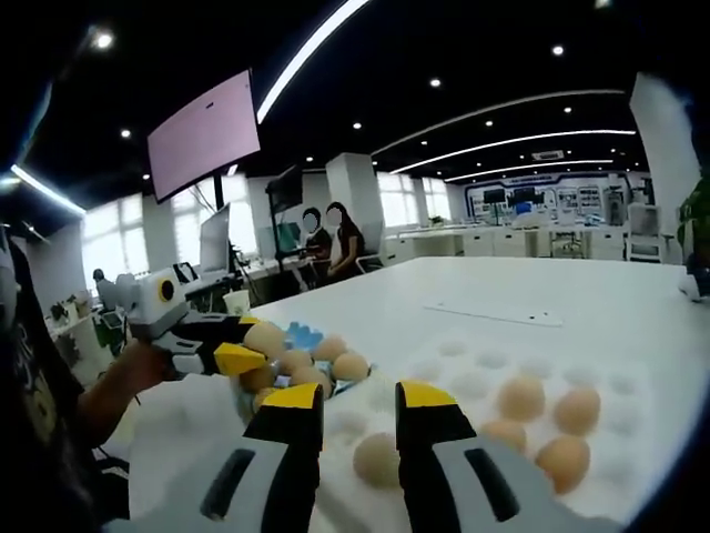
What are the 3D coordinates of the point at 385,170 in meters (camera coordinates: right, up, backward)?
(0.683, 2.646, -5.479)

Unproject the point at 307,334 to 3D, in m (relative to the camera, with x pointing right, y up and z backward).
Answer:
(-0.083, -0.098, -0.372)

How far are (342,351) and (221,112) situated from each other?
87.2cm

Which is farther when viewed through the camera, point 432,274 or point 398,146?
point 398,146

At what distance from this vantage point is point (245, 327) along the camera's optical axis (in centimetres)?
24.1

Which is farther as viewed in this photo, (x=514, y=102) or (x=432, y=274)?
(x=514, y=102)

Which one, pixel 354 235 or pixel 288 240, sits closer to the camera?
pixel 288 240

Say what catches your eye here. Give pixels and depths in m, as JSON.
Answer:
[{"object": "white tray", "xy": [467, 365], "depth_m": 0.209}, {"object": "blue egg tray", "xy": [303, 331], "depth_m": 0.385}]

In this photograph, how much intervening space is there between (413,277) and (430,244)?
2.639 metres

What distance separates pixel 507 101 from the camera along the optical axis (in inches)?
90.67

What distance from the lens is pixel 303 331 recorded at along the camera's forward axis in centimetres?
38.5

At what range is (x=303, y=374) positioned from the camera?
215 millimetres

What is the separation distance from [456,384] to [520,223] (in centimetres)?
278.3

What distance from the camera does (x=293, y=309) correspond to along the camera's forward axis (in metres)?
0.637

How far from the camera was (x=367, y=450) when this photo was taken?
0.117 m

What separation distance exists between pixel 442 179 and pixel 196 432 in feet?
23.064

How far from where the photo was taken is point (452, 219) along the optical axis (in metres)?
6.073

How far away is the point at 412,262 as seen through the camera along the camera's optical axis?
3.520ft
